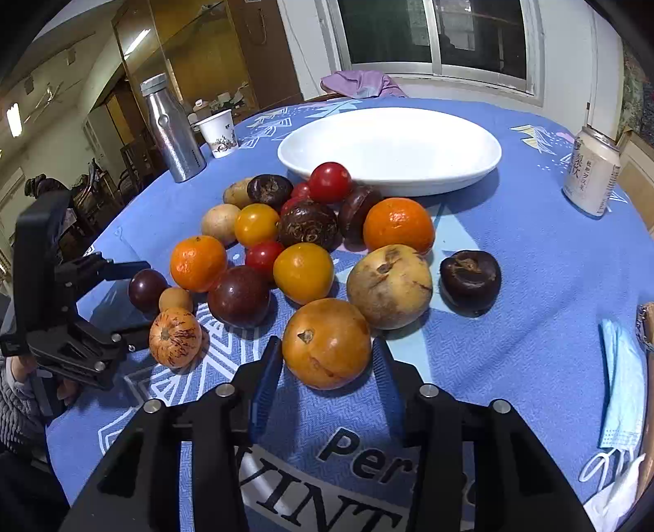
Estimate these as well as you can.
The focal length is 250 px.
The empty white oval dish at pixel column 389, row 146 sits 29.3 cm from the camera.
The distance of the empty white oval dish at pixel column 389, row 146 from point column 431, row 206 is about 13.4 cm.
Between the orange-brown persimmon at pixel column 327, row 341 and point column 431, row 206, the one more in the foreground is the orange-brown persimmon at pixel column 327, row 341.
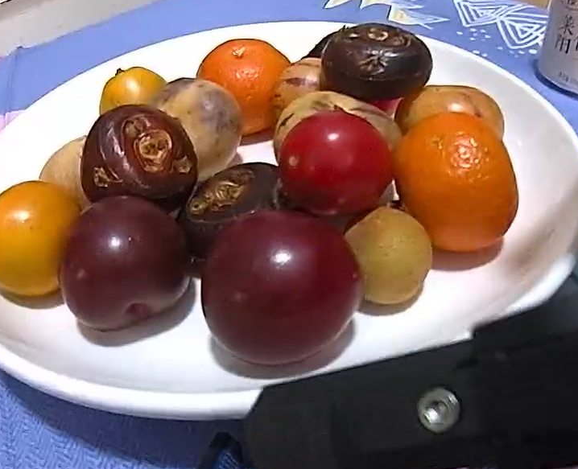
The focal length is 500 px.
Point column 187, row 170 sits 16.5 cm from the camera.
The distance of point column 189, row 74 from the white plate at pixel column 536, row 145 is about 19.0 cm.
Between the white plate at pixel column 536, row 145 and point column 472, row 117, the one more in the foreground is point column 472, row 117.
